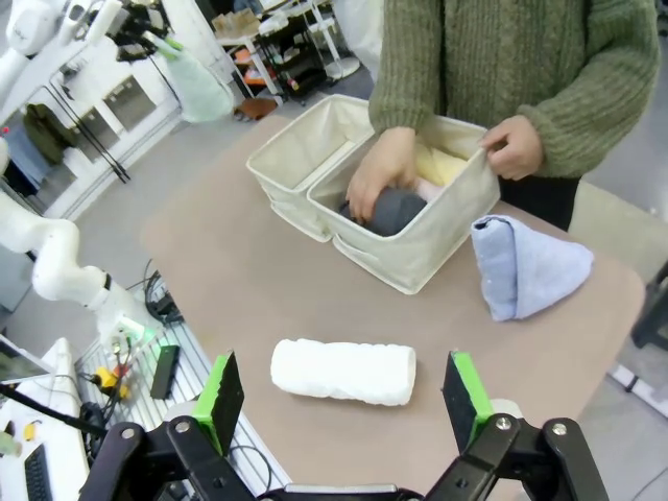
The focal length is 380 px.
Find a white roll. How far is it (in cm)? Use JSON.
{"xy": [344, 371], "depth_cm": 49.5}
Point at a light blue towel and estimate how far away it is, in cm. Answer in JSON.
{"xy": [529, 268], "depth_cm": 44.5}
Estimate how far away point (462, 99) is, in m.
0.64
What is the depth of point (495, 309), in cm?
51.8
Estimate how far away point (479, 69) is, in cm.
56.3
